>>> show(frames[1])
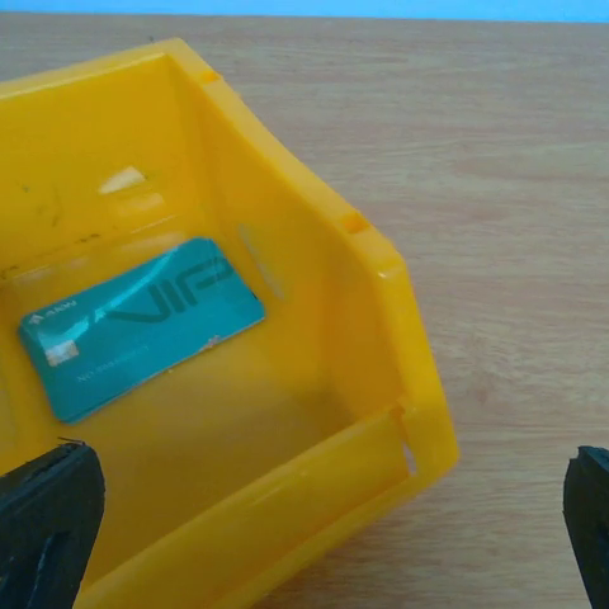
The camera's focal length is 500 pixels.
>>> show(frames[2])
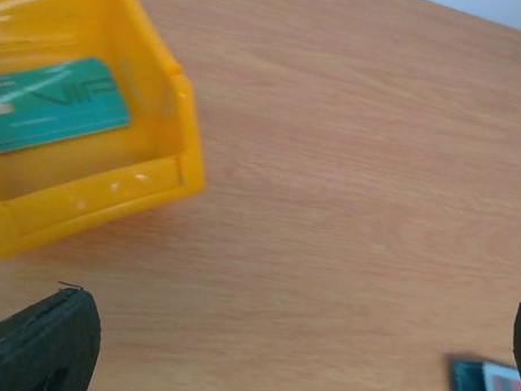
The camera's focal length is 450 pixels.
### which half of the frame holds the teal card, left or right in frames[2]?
left

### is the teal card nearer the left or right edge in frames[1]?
left

